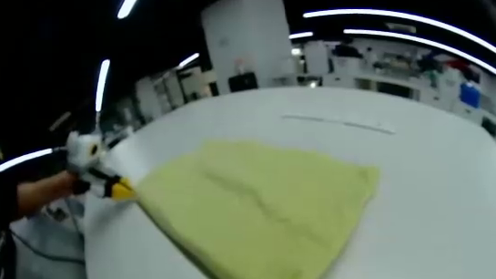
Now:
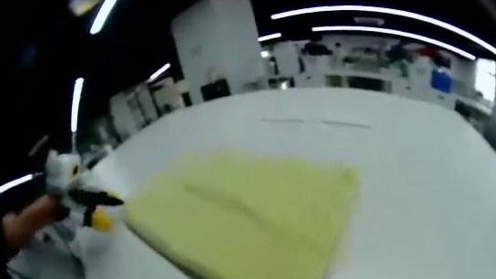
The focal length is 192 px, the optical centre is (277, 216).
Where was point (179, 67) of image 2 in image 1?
[208, 57]
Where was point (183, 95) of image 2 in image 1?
[210, 84]
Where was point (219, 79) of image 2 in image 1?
[247, 72]
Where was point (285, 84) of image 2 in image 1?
[314, 83]
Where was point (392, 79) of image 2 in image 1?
[421, 88]
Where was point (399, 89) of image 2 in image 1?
[427, 99]
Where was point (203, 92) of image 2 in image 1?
[230, 83]
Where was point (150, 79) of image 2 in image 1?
[179, 67]
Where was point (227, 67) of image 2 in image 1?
[255, 60]
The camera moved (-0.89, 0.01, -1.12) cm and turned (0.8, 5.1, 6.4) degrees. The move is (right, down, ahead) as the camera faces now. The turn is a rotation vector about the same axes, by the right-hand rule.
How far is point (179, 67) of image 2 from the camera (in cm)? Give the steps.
Same point in image 1: (208, 57)
Lens distortion: too large to triangulate
Depth ≈ 217.6 cm
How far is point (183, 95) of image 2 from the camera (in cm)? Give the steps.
Same point in image 1: (210, 84)
Lens distortion: too large to triangulate
Depth ≈ 271.6 cm
